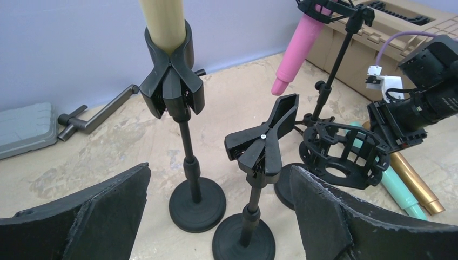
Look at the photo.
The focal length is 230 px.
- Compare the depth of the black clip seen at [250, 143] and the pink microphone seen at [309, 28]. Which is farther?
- The pink microphone, by depth.
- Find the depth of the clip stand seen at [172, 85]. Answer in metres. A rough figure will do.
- It's 0.20 m away.
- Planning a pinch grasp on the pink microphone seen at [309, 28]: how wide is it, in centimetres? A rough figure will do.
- It's about 3 cm across.
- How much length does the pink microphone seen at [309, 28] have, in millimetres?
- 129 mm or so.
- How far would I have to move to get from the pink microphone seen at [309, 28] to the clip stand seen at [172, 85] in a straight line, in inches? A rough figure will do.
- approx 9 in
